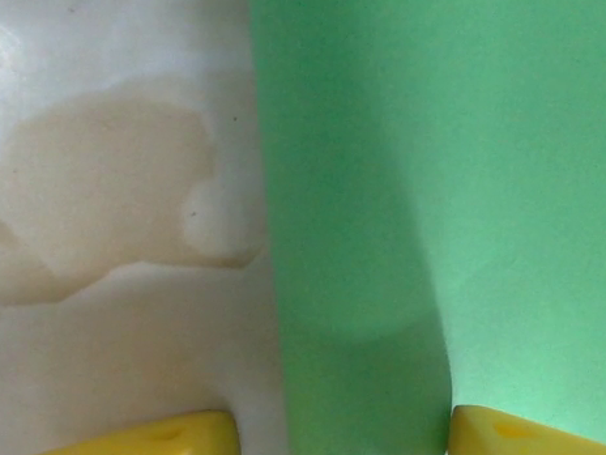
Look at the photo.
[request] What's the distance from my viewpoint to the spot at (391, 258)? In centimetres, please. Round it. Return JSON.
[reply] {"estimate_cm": 8}
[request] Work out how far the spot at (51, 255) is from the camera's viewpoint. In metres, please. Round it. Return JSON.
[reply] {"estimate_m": 0.07}
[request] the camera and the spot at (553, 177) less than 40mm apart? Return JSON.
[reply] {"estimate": false}
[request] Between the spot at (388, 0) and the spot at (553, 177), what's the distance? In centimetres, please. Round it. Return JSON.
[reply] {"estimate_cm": 4}
